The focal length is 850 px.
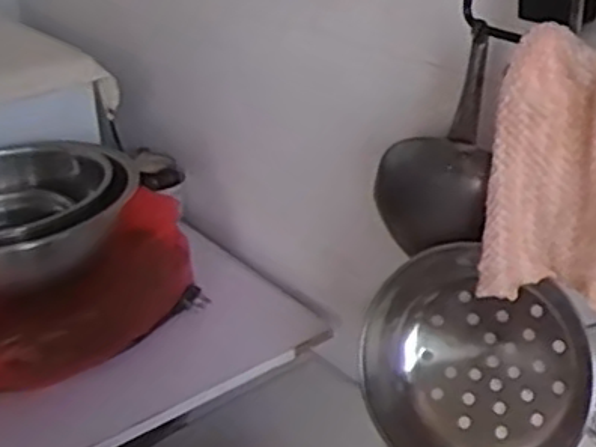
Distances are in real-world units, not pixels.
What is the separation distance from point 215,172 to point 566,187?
0.785 meters

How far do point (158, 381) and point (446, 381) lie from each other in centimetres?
47.6

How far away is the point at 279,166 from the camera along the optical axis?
1.361m

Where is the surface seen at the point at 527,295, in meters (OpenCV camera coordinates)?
(0.216, 0.068, 0.798)

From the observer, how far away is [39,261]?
3.215 feet

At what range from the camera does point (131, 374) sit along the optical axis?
1.163 metres

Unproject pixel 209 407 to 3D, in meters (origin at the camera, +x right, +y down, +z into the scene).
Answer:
(-0.119, 0.247, 1.147)

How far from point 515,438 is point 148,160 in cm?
79.0

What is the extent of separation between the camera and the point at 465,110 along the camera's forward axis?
30.59 inches

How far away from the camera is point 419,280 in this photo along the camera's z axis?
806 millimetres

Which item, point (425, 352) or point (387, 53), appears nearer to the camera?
point (425, 352)

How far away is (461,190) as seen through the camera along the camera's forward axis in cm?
79.6

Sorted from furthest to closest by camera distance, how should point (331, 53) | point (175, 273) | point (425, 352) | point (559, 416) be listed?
1. point (331, 53)
2. point (175, 273)
3. point (425, 352)
4. point (559, 416)

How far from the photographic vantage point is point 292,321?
1.221 metres

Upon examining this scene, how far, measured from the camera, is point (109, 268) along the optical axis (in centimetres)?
105.5

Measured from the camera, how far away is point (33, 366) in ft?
3.262

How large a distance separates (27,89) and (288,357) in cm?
54.4

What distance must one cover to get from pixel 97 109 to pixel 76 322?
0.395m

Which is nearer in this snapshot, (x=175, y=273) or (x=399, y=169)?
(x=399, y=169)

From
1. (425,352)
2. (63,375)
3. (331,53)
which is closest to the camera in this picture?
(425,352)

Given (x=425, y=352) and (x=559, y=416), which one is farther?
(x=425, y=352)

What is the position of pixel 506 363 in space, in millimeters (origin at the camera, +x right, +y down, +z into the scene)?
(200, 134, 813)

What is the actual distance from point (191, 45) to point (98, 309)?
488mm
